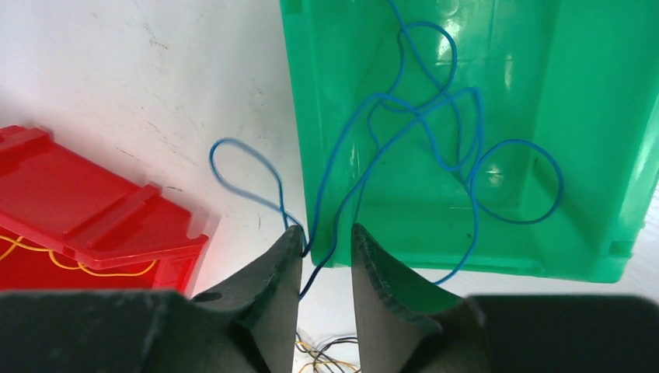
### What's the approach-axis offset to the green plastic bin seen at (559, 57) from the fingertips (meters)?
Estimated 0.064m.

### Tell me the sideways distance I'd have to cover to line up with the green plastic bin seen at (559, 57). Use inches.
It's 4.4in to the right.

